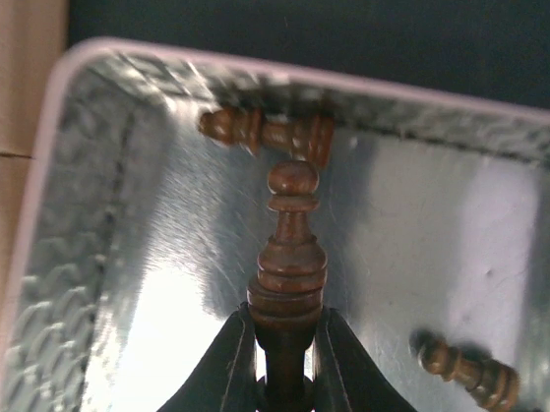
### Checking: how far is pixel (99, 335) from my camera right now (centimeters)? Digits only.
13

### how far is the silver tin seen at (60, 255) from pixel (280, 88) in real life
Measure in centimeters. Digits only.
7

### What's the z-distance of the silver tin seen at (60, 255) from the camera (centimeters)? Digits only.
10

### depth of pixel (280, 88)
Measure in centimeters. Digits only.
10

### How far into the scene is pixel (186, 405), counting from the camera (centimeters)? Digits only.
5

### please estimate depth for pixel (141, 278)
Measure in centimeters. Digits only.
13

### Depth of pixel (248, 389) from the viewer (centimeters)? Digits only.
8

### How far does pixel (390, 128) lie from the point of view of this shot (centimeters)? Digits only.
12

